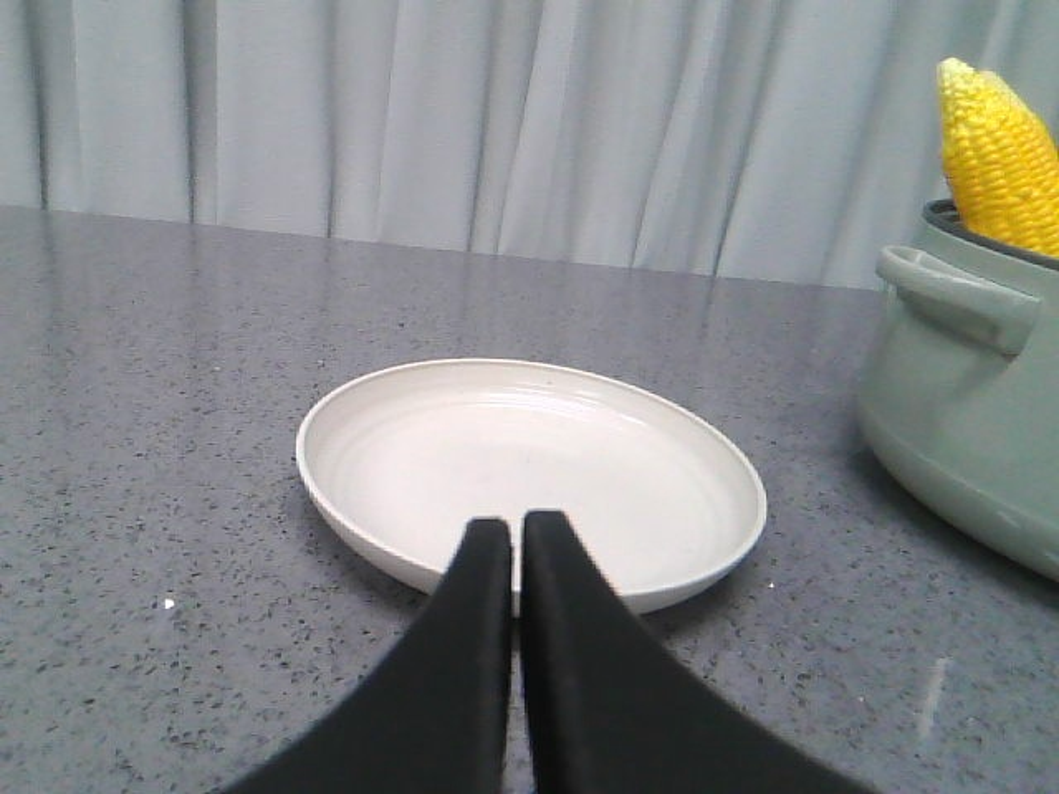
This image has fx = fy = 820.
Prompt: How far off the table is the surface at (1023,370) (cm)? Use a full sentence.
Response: The surface at (1023,370) is 9.4 centimeters above the table.

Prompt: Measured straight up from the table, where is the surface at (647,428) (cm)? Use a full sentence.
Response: Relative to the table, the height of the surface at (647,428) is 1.9 centimeters.

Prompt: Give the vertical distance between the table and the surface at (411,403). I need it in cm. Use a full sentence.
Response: Measured up from the table, the surface at (411,403) is at 1.8 centimeters.

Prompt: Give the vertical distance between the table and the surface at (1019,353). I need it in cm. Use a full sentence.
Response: Relative to the table, the height of the surface at (1019,353) is 9.9 centimeters.

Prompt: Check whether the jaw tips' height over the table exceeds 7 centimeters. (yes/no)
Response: yes

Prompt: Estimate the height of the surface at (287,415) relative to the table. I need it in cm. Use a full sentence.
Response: Measured up from the table, the surface at (287,415) is at 0.0 centimeters.

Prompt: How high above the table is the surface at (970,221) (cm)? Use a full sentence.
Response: Measured up from the table, the surface at (970,221) is at 13.9 centimeters.

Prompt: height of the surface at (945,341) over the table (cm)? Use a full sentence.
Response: The surface at (945,341) is 9.2 centimeters above the table.

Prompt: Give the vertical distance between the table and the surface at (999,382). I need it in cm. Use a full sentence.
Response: Relative to the table, the height of the surface at (999,382) is 8.5 centimeters.

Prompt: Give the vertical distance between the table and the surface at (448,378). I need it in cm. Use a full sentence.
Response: Measured up from the table, the surface at (448,378) is at 2.3 centimeters.

